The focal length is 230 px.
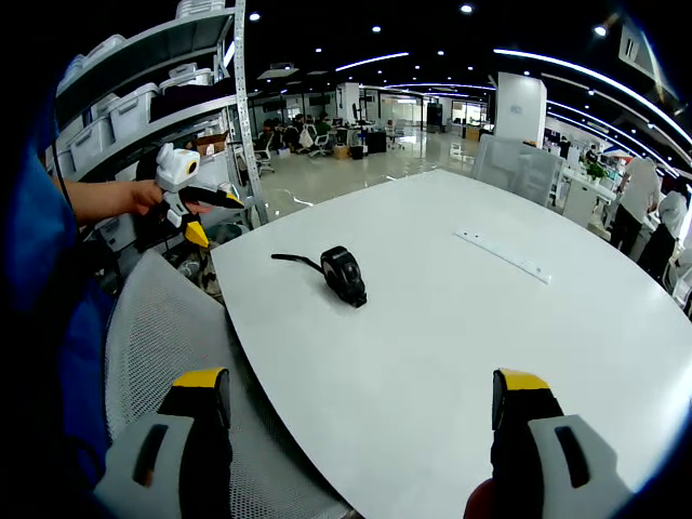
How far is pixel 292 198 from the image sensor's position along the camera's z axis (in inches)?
119.85

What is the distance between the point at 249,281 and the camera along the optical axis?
1.569ft

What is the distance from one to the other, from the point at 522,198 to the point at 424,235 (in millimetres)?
685

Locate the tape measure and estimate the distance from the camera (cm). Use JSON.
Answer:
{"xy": [344, 276], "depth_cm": 38.7}

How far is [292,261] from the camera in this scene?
0.527 meters

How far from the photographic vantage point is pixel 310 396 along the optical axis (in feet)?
0.906

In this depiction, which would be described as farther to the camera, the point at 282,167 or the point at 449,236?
the point at 282,167

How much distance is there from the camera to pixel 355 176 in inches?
140.71

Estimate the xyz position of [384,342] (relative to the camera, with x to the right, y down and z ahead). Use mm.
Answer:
(46, 121, 344)

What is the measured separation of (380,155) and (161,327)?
5.227 metres

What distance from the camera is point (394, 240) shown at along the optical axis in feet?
1.876

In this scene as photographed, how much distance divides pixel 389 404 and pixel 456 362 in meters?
0.121

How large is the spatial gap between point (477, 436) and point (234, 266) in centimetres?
61.0

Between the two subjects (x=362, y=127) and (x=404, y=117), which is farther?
(x=404, y=117)

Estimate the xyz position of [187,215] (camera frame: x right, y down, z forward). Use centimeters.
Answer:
(-28.0, -8.2, 30.3)

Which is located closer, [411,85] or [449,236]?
[449,236]

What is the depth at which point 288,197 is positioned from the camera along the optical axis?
10.111 feet

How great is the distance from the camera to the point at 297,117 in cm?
499.8
